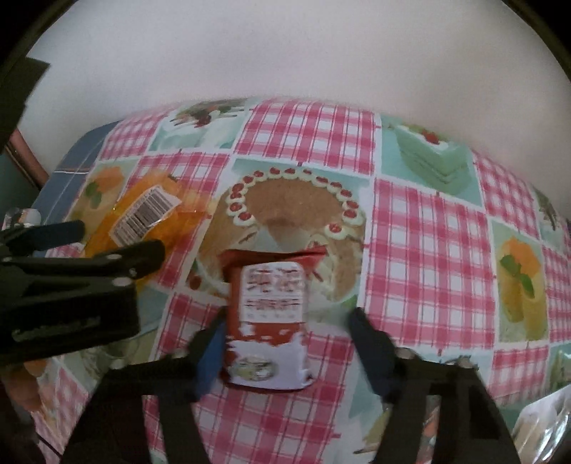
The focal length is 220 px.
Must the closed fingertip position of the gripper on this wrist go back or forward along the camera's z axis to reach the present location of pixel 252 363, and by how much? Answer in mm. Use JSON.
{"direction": "back", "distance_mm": 27}

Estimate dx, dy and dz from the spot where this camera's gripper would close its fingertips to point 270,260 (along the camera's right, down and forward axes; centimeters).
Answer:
(-1.3, -3.1, 0.2)

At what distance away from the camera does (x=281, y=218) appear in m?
0.151

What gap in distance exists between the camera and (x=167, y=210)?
12.2cm

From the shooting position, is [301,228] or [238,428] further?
[301,228]

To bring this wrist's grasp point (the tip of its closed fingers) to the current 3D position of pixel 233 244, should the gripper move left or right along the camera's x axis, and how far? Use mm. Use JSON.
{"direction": "left", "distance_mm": 39}

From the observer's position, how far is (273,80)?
0.207 meters

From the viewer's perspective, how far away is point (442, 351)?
0.347 feet

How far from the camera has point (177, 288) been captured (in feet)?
0.439

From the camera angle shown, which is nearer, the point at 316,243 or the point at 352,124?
the point at 316,243

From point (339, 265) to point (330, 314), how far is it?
1.25 inches

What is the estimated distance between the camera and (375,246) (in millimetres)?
139

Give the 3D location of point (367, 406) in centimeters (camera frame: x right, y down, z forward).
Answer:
(4.5, 8.8, 9.8)

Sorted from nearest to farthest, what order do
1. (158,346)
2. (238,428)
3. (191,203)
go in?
(238,428)
(158,346)
(191,203)

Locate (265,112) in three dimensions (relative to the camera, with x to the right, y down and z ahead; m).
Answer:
(-0.023, -0.137, 0.185)

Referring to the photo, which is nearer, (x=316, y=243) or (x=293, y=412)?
(x=293, y=412)

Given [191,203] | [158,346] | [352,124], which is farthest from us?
[352,124]

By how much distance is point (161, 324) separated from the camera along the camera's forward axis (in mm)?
123

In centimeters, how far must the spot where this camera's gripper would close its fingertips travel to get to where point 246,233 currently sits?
6.1

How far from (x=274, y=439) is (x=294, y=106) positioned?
27.1 cm

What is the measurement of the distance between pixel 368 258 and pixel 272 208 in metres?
0.075

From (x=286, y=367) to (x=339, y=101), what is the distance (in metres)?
0.266

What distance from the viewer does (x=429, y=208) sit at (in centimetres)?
14.7

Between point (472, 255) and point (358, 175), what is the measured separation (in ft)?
0.378

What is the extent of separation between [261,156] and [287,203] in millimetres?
52

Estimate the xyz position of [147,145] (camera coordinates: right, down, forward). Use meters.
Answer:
(-0.163, -0.122, 0.193)

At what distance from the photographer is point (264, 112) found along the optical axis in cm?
18.5
